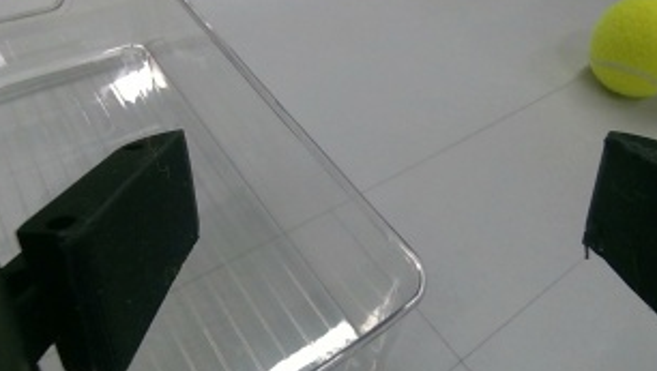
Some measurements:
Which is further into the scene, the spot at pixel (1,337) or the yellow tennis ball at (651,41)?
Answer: the yellow tennis ball at (651,41)
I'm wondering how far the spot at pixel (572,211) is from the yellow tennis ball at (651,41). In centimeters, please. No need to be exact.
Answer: 12 centimeters
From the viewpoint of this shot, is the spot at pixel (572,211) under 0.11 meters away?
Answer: no
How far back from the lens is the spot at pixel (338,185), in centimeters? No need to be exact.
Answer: 14 centimeters
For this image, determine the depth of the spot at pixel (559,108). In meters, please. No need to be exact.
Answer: 0.29 meters
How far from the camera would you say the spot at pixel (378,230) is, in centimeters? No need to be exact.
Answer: 13 centimeters
